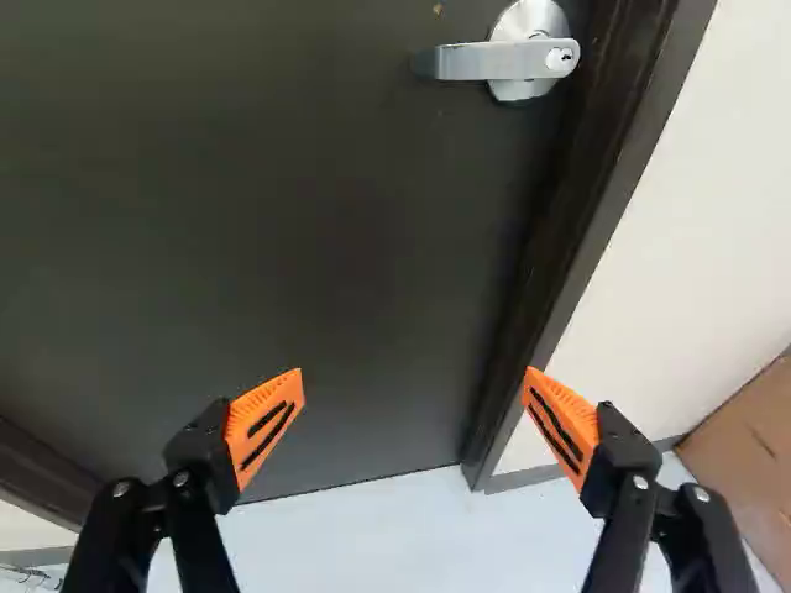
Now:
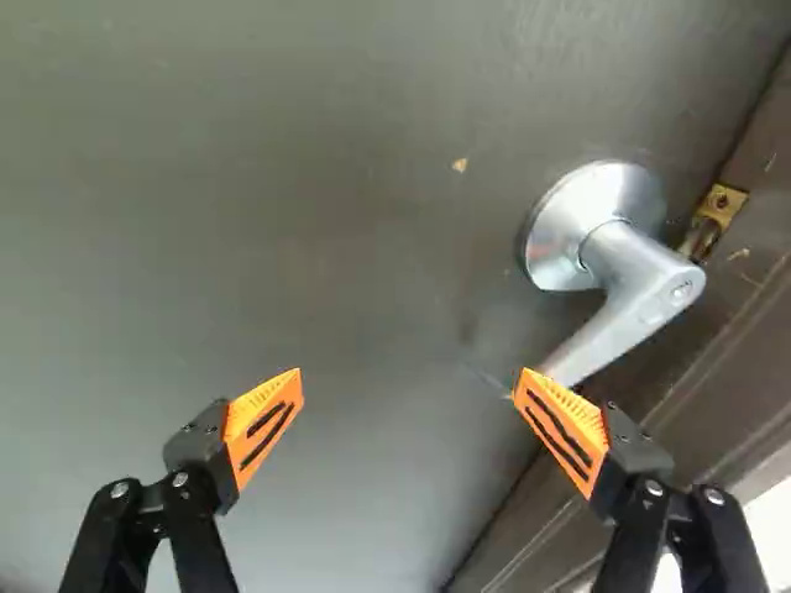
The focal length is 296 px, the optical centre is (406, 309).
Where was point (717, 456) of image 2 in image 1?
[601, 169]
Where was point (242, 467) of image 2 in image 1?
on the gripper
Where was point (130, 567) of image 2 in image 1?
on the gripper
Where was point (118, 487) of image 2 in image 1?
on the gripper
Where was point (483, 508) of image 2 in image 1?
[483, 313]
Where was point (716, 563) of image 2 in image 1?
on the gripper
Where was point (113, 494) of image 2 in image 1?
on the gripper
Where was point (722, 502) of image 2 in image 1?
on the gripper
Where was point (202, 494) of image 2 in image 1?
on the gripper
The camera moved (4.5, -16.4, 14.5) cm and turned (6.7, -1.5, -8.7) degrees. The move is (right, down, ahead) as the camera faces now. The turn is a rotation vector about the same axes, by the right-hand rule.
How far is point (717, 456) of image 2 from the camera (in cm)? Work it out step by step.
In image 1: (601, 169)
Lens distortion: too large to triangulate
Estimated depth ≈ 16.8 cm
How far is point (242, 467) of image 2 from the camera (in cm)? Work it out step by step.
In image 1: it moves with the camera, so can't triangulate
Estimated depth ≈ 12.7 cm
